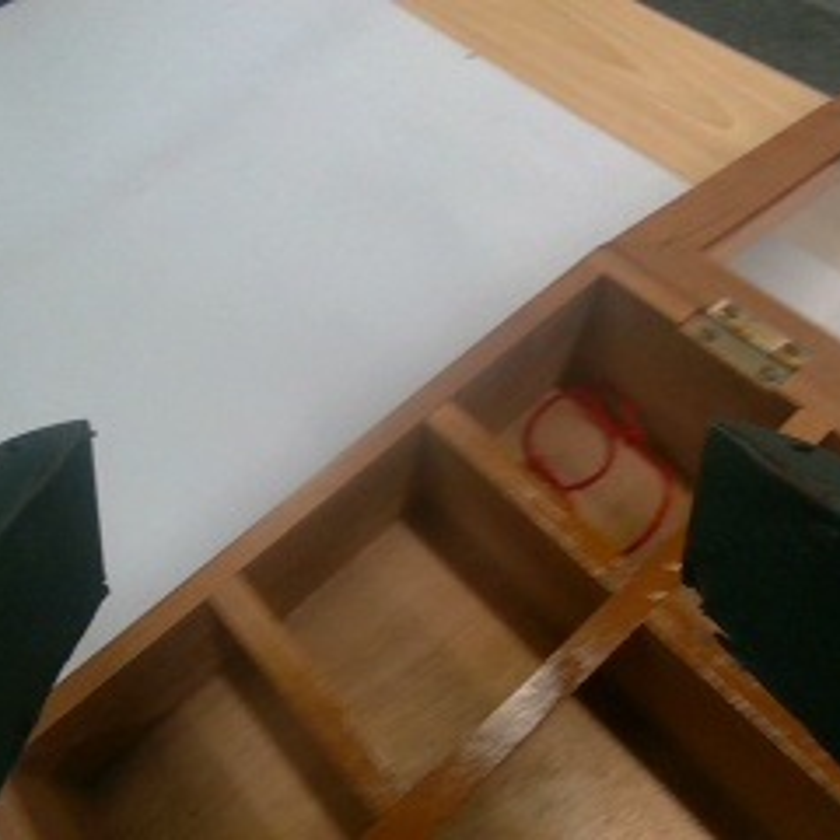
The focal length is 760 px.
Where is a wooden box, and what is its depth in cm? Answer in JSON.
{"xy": [432, 670], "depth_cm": 19.7}
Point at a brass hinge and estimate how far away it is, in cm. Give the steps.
Pixel: (740, 341)
Edges: (700, 312), (793, 374)
Size in the image = √((793 − 700)² + (374 − 312)²) = 112 px
Physical size ≈ 2.5 cm
Depth = focal length × physical size ÷ size in the image = 760 × 2.5 ÷ 112 = 17.0 cm
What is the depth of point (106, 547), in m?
0.228
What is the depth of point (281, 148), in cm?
30.4
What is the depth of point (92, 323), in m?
0.271
